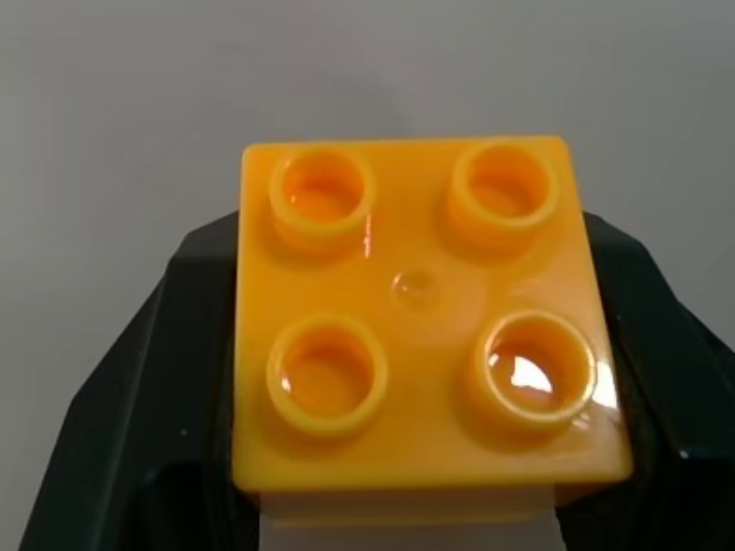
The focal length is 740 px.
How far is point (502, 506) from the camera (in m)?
0.07
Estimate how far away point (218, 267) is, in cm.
7.9
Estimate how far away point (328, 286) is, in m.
0.07
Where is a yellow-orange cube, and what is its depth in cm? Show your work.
Location: (418, 322)
Opposite edges: (237, 334), (605, 327)
Apparent size = √((605 − 237)² + (334 − 327)²) = 368 px
Physical size ≈ 3.4 cm
Distance from the camera = focal length × physical size ÷ apparent size = 740 × 3.4 ÷ 368 = 6.8 cm
